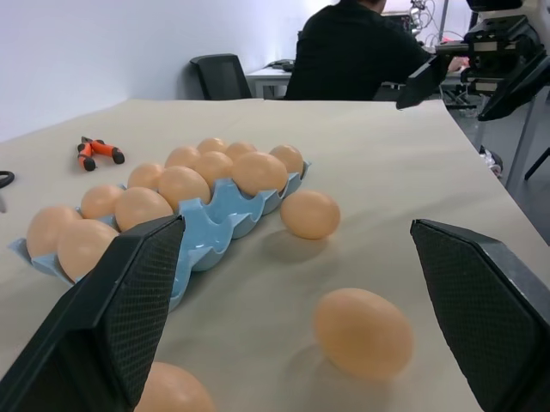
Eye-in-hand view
pixel column 148, row 269/pixel column 177, row 178 closer to camera:
Pixel column 148, row 269
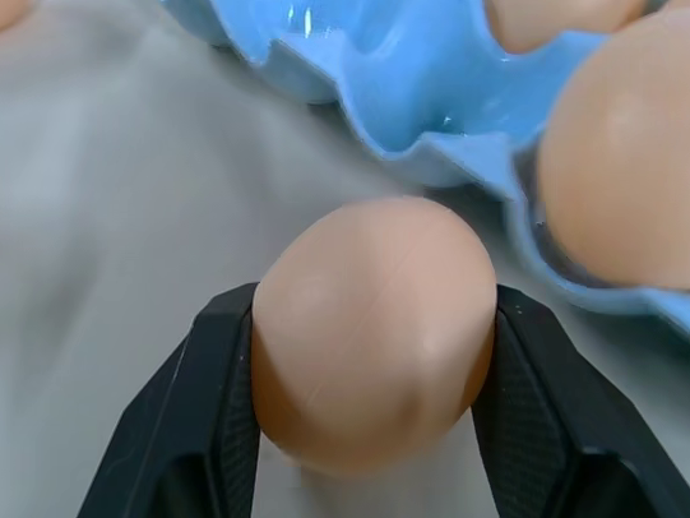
pixel column 7, row 394/pixel column 295, row 152 closer to camera:
Pixel column 7, row 394
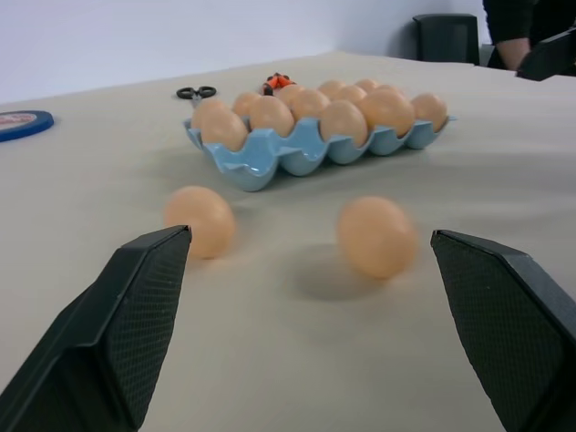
pixel column 494, row 22/pixel column 500, row 356 closer to camera:
Pixel column 500, row 356
